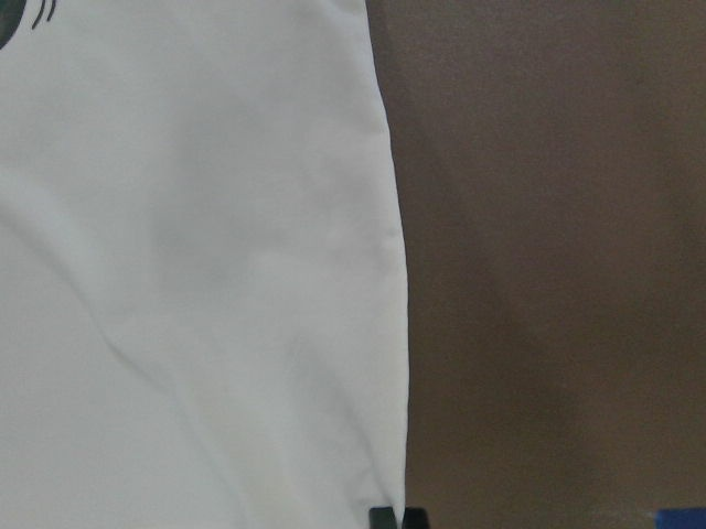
**Question:** Please verify whether the lens is less than 17 in from point column 2, row 186. (Y/N)
**Answer:** Y.

**Question:** Point column 160, row 479 is how far from the camera?
**Answer:** That's 8.9 in.

**Question:** Point column 587, row 42 is less than 20 in from camera, true? (Y/N)
**Answer:** Y.

**Question:** Estimate the distance between the camera and point column 415, row 159.
**Answer:** Close to 8.6 in.

